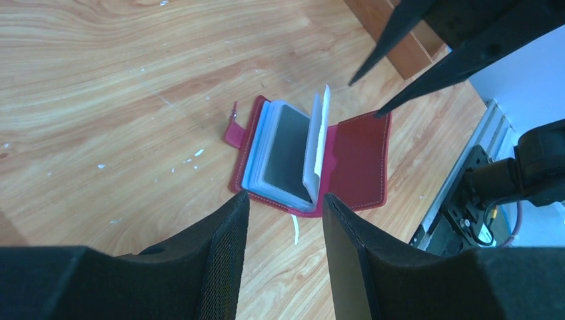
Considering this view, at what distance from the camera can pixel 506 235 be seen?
17.81 inches

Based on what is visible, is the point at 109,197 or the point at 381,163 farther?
the point at 381,163

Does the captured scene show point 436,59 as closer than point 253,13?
No

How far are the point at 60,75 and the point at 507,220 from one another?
2.010 feet

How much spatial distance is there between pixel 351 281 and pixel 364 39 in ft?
1.400

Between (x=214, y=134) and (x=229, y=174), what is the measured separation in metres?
0.038

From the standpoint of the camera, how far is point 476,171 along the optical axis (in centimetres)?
42.9

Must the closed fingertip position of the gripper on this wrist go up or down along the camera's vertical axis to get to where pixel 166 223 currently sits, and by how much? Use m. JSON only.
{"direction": "down", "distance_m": 0.025}

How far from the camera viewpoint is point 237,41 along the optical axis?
302 mm

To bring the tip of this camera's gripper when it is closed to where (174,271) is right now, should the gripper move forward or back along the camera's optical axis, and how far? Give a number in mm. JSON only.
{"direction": "back", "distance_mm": 96}

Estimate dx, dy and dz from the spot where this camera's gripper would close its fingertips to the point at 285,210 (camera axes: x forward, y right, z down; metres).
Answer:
(0.113, -0.001, 0.025)

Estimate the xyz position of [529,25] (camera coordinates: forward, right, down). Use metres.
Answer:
(0.144, 0.122, -0.070)

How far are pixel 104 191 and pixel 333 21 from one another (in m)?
0.363

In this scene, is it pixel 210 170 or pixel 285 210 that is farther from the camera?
pixel 285 210

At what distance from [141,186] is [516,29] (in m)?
0.249

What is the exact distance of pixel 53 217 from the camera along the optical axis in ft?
0.579

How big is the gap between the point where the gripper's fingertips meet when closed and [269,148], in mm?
111

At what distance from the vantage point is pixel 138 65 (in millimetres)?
237

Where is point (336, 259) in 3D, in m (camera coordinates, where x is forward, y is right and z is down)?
(0.110, 0.019, 0.037)

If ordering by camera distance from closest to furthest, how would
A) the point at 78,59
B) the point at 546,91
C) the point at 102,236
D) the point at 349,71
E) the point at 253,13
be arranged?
1. the point at 102,236
2. the point at 78,59
3. the point at 253,13
4. the point at 349,71
5. the point at 546,91

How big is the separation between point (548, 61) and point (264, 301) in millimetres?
693

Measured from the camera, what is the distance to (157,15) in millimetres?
262

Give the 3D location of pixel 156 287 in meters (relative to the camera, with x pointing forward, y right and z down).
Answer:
(0.050, -0.023, 0.022)

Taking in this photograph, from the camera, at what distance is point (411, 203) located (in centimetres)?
36.2

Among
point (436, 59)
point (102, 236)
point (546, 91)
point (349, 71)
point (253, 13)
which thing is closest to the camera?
point (102, 236)

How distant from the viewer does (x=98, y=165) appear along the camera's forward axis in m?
0.199

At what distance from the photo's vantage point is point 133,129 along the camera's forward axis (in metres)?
0.218
